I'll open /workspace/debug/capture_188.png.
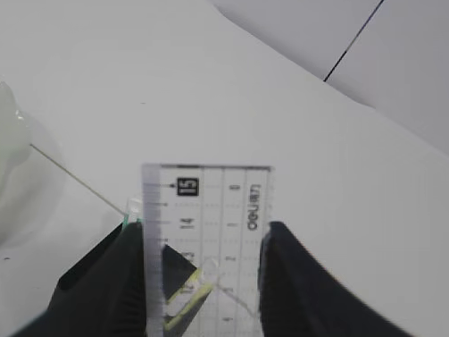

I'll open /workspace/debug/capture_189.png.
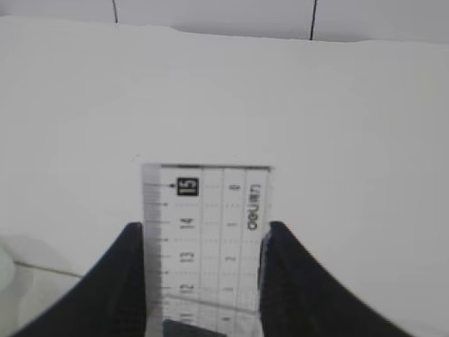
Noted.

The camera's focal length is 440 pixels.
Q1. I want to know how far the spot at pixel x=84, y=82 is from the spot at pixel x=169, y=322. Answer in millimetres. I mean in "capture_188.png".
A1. 498

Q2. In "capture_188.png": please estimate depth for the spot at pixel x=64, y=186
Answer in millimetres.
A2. 433

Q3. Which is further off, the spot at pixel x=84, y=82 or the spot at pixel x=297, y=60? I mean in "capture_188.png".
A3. spot at pixel x=297, y=60

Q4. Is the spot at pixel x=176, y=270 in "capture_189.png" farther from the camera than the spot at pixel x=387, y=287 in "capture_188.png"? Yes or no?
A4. No.

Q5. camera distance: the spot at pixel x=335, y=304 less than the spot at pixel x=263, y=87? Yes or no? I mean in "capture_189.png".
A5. Yes.

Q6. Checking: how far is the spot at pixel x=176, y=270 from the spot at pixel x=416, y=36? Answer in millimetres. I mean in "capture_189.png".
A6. 826

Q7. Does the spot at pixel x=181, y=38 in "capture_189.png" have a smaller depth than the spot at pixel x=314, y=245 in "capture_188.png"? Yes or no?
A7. No.

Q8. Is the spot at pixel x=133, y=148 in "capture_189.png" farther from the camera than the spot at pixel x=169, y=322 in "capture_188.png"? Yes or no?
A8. Yes.

